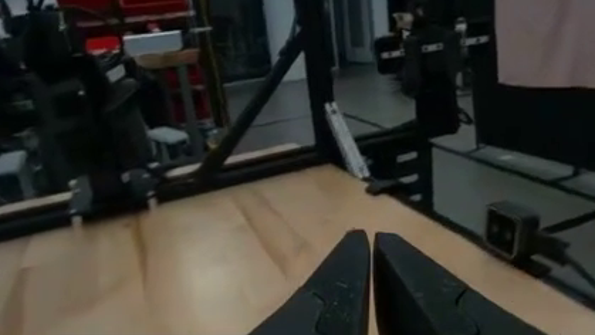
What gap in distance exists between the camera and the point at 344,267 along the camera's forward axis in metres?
0.083

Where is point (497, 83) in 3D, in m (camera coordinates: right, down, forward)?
(1.080, -0.456, 2.397)

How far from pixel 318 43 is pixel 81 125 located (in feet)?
1.206

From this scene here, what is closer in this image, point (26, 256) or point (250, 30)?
point (26, 256)

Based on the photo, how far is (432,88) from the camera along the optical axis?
74.4cm

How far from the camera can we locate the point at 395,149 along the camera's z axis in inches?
32.28

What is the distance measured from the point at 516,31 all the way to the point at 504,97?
14.91 inches

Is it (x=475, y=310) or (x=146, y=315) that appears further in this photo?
(x=146, y=315)

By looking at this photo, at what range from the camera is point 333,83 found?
0.771 meters

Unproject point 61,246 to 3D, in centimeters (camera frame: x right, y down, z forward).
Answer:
(-31.2, 10.5, 63.4)

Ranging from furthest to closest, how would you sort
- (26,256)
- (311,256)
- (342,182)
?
(342,182) > (26,256) > (311,256)

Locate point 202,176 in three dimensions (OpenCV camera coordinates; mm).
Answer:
(-152, 15, 757)

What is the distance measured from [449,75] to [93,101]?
52.1cm

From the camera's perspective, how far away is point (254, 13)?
4.830 metres

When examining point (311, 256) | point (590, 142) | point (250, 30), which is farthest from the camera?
point (250, 30)

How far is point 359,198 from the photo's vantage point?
2.144 ft

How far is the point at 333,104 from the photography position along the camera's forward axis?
30.45 inches

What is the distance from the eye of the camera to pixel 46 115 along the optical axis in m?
0.564

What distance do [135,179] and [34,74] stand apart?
0.707 feet

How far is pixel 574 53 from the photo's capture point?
1881 millimetres

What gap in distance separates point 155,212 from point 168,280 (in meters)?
0.219

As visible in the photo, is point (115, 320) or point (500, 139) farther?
point (500, 139)

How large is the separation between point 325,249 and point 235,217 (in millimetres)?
172
